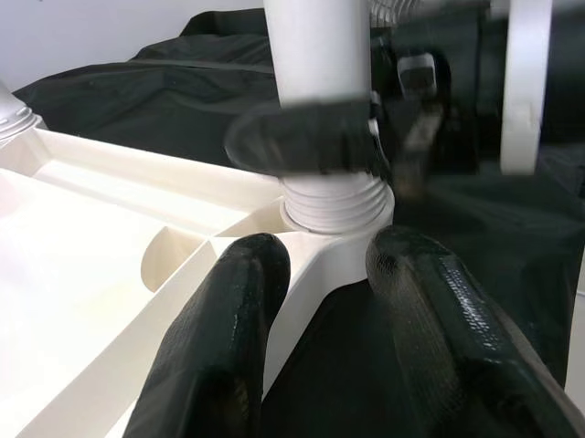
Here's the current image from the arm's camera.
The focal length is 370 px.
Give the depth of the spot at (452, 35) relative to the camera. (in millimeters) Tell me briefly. Measured from the camera, the spot at (452, 35) is 114 mm away.
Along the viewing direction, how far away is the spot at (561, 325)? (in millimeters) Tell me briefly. Looking through the camera, the spot at (561, 325) is about 178 mm away.
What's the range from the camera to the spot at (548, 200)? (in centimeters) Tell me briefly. Seen from the camera, the spot at (548, 200) lies at a depth of 23.5 cm.
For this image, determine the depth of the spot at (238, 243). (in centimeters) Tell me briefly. Looking through the camera, the spot at (238, 243) is about 8.8 cm away.
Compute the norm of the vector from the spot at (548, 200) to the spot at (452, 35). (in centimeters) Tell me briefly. A string stretched from the spot at (548, 200) to the spot at (452, 35) would measure 17.1 cm.
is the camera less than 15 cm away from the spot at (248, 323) yes
